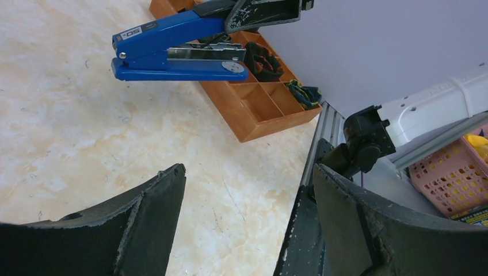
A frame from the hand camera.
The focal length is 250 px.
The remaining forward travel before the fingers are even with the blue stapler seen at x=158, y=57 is 136 mm.
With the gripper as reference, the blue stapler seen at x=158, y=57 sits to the left.
